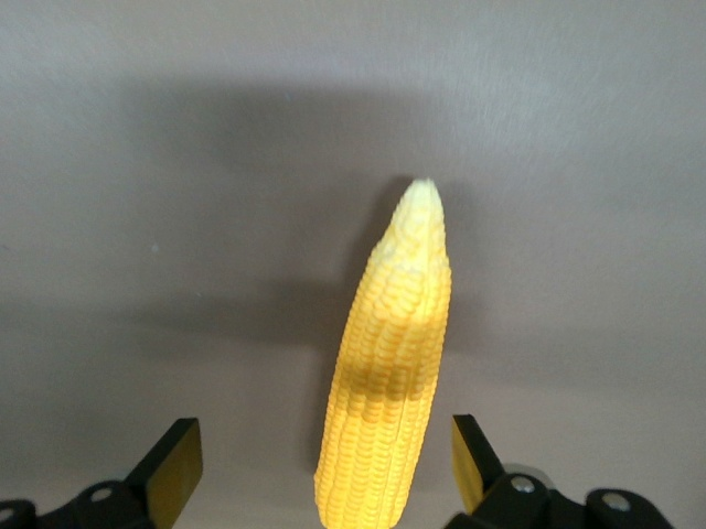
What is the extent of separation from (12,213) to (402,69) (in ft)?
0.642

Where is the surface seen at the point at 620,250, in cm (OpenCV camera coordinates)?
(11.9, -0.7, 19.0)

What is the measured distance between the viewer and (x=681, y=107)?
0.168 m

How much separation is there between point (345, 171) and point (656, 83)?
0.128 meters

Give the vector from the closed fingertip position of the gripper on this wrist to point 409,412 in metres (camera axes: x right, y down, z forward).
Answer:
(0.034, 0.004, 0.020)

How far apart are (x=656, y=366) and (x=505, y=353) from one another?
7.4 cm

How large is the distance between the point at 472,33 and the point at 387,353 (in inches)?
5.12

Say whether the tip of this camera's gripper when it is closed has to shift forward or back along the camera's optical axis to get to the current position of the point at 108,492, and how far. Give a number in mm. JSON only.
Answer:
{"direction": "back", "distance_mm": 61}

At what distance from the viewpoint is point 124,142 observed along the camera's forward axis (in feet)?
0.620

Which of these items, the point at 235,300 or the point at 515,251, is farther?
the point at 235,300

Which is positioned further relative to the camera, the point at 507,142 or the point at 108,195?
the point at 108,195

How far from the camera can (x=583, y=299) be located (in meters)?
0.199

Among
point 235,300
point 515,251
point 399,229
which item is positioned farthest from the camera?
point 235,300

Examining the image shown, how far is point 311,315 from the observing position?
21.5cm

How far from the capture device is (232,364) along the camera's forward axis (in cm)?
22.8

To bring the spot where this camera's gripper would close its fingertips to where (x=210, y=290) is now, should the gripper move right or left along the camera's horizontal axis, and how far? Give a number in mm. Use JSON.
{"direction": "left", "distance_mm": 62}

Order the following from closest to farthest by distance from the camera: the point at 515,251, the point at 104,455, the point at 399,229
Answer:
the point at 399,229 → the point at 515,251 → the point at 104,455

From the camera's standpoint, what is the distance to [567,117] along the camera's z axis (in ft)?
0.565

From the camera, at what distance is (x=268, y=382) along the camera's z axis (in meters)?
0.230

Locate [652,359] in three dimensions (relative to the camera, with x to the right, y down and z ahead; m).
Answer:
(0.145, 0.046, 0.207)

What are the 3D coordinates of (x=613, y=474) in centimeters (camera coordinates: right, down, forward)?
(14.2, 11.5, 23.3)

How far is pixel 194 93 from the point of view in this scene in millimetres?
179

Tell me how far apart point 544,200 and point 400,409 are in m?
0.110

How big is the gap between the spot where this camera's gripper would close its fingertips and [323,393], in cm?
6.8

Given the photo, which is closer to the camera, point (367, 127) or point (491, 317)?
point (367, 127)

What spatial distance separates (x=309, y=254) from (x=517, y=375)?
4.81 inches

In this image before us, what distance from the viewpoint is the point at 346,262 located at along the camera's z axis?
0.204 m
